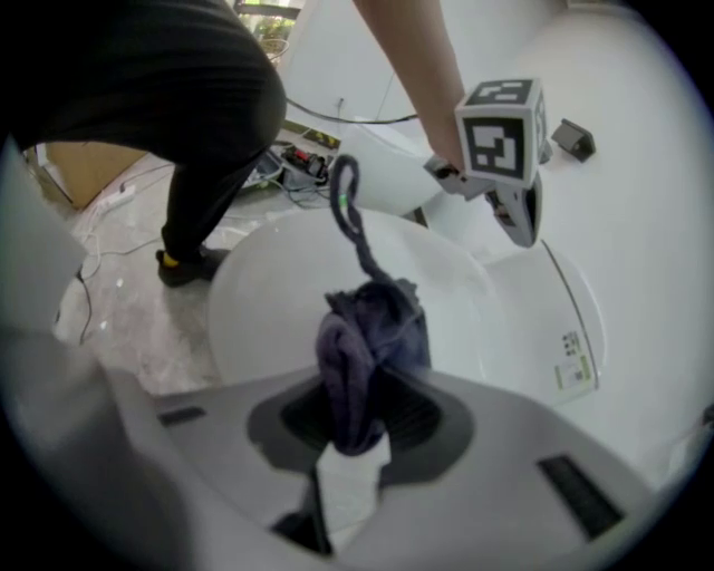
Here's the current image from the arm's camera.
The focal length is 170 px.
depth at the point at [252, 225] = 24.8 in.
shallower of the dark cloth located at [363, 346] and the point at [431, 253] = The dark cloth located at [363, 346].
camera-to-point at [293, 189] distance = 32.2 in.
